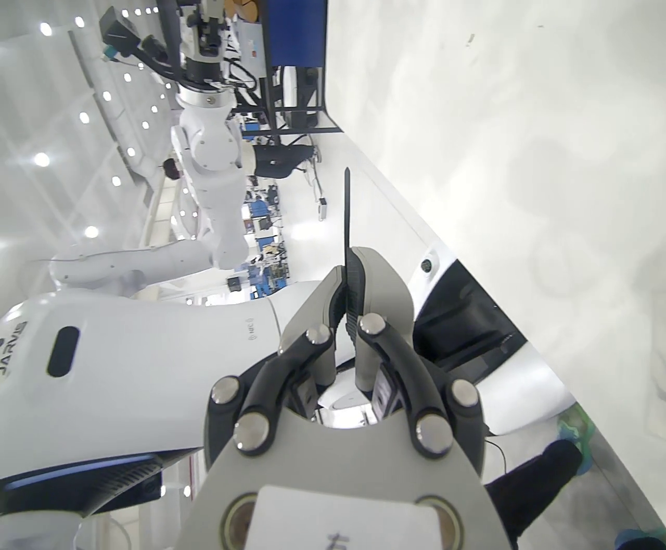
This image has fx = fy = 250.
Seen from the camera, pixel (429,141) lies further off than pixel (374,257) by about 22.6 cm.
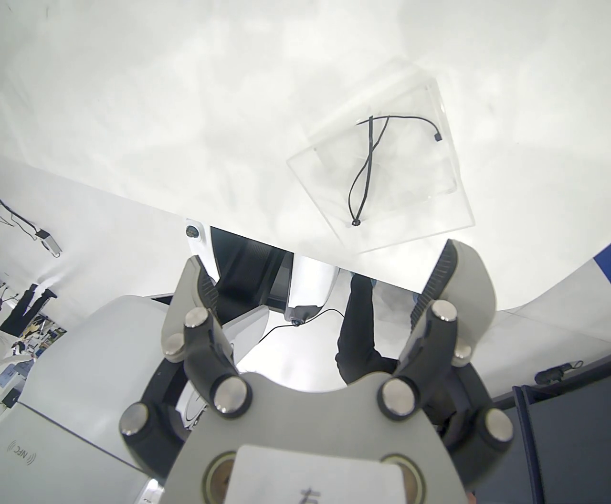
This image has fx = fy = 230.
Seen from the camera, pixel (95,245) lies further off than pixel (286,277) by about 76.3 cm.
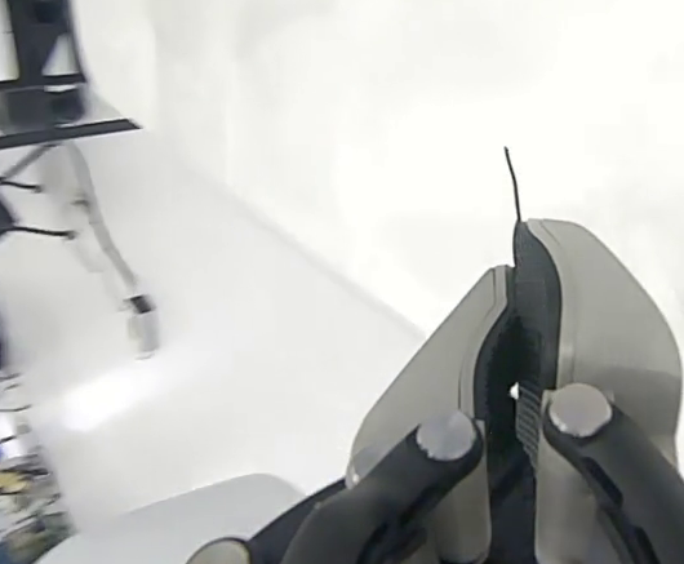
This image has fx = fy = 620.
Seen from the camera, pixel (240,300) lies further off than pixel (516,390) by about 199.3 cm.
